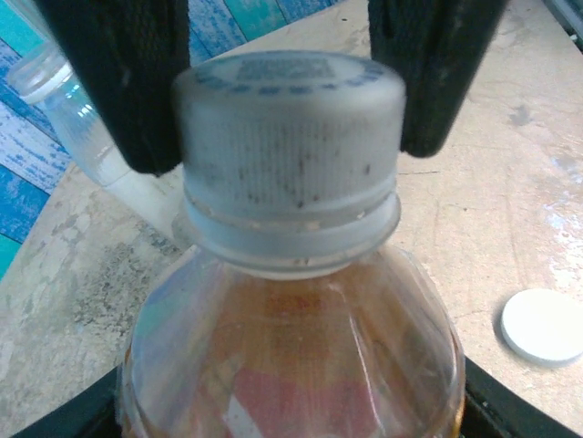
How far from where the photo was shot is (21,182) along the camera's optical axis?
1.839 feet

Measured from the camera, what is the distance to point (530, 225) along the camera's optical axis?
0.755ft

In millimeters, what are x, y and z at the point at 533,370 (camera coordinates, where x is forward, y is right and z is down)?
(188, 128, 81)

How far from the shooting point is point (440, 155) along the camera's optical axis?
0.292 meters

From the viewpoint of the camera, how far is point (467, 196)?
261mm

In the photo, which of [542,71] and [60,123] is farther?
[542,71]

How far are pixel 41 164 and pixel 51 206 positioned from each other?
0.306 feet

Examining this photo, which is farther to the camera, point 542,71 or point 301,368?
point 542,71

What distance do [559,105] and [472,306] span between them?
0.583ft

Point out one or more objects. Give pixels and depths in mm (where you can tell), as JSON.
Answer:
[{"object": "clear bottle", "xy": [64, 100]}, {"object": "amber bottle", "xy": [291, 347], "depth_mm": 55}, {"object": "white cap", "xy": [287, 128]}]

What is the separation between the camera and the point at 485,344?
8.03 inches

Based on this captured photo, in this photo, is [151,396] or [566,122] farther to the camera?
[566,122]

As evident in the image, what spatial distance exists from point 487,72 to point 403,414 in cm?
35.2

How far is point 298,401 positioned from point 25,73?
0.817ft

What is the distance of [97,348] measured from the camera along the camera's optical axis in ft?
1.106

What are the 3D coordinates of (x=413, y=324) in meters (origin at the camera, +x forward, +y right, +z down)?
(0.063, 0.021, 0.019)

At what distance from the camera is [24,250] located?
1.681 ft

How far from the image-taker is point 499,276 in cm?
22.1
